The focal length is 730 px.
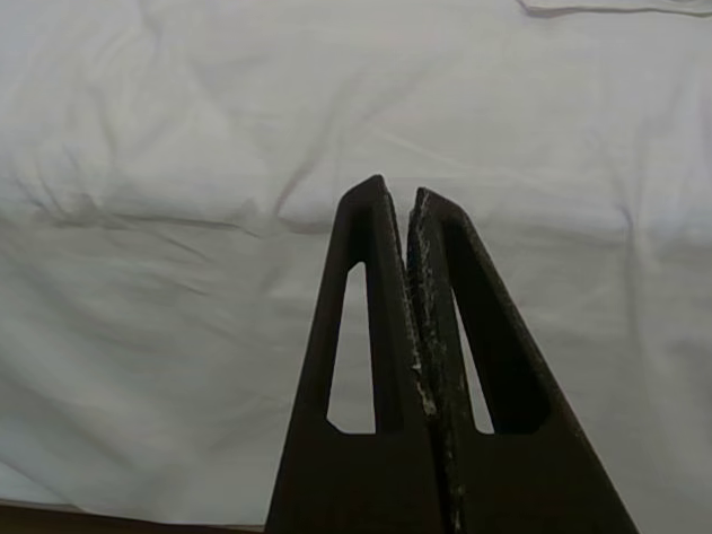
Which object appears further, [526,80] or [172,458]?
[172,458]

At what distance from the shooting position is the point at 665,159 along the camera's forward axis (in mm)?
310

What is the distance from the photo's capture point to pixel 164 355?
1.223 feet

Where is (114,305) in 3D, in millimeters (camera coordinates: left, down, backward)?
(118, 19, -358)

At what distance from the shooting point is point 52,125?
1.076 feet

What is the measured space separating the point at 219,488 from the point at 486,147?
0.246 metres

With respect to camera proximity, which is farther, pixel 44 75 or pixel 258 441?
pixel 258 441

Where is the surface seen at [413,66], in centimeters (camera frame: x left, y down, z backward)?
(-2.5, -8.9, -32.3)

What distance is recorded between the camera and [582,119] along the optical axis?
1.031 feet

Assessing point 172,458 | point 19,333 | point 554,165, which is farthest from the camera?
point 172,458

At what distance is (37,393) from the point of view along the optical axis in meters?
0.394

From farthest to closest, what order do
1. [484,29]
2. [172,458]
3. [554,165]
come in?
[172,458] → [484,29] → [554,165]

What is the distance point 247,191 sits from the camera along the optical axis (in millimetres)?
315

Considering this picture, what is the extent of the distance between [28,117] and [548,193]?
9.20 inches

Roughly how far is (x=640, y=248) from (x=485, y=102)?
91 millimetres

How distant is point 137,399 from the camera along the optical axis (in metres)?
0.391

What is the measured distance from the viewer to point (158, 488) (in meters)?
0.418

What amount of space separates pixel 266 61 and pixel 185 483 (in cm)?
23.9

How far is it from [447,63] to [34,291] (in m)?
0.226

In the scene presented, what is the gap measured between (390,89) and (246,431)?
0.198 m

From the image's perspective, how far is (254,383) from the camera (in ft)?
1.227

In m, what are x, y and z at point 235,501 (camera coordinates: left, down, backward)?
(0.069, 0.133, -0.421)

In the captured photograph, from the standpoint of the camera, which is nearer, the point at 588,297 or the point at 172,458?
the point at 588,297
